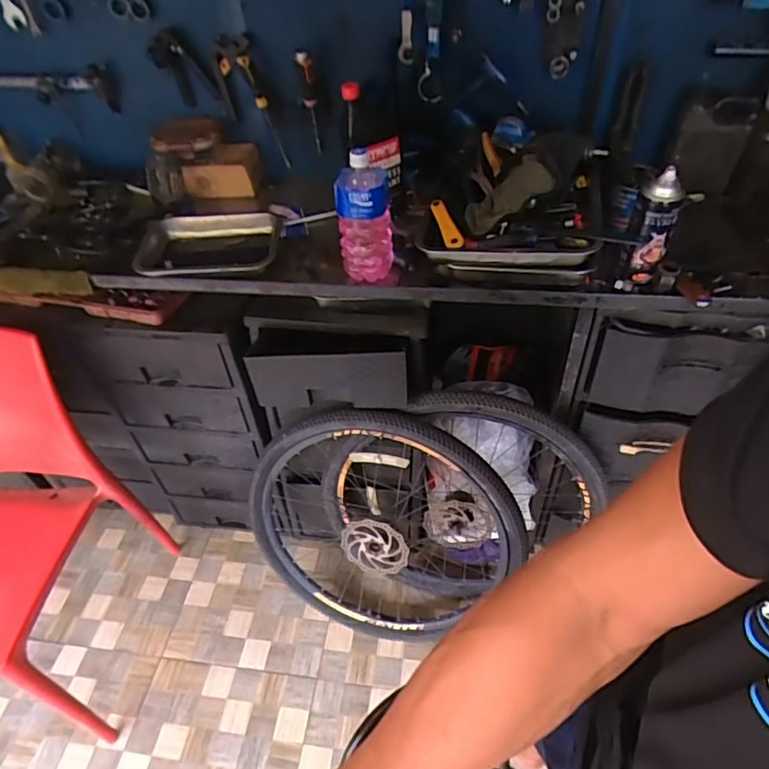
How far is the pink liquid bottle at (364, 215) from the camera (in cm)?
90.1
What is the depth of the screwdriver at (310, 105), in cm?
111.0
